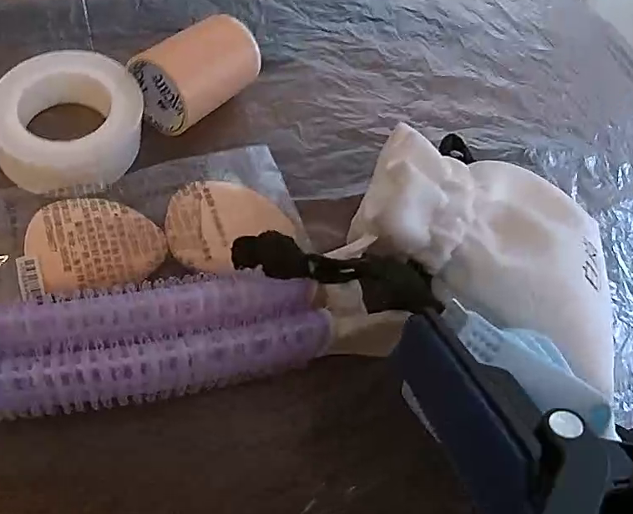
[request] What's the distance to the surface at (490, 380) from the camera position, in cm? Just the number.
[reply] 9.2
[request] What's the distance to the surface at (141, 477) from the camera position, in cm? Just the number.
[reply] 11.4
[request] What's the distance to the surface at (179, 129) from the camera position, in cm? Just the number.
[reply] 16.1
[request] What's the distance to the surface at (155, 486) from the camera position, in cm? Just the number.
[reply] 11.4
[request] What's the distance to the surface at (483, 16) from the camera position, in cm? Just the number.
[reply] 28.1
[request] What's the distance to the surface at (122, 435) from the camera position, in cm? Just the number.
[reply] 11.7
